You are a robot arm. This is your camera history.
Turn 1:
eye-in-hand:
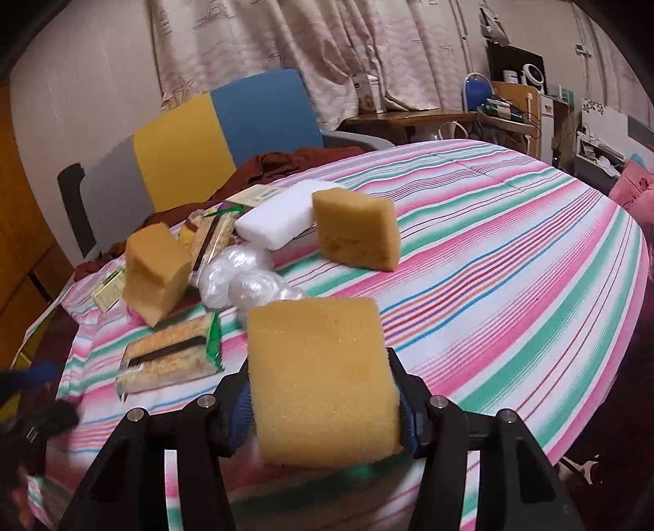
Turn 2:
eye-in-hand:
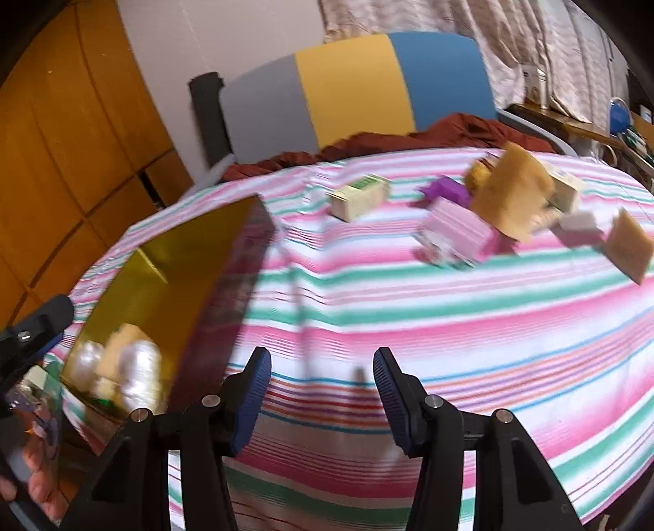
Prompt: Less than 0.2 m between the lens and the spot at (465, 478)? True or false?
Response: True.

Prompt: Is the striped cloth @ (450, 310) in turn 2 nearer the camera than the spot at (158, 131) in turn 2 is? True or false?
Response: True.

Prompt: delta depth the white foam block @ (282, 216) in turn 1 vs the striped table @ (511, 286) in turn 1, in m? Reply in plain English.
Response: Just about 0.051 m.

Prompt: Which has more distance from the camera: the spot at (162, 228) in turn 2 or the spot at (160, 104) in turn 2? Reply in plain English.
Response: The spot at (160, 104) in turn 2 is deeper.

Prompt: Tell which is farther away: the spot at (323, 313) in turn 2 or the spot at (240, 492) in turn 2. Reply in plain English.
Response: It would be the spot at (323, 313) in turn 2.

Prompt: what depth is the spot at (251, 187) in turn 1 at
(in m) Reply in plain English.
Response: The spot at (251, 187) in turn 1 sits about 0.307 m away.

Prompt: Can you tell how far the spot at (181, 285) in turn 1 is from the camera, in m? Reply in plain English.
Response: Roughly 0.203 m.

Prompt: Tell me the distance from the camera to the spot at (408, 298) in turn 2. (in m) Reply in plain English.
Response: 0.186 m or so.

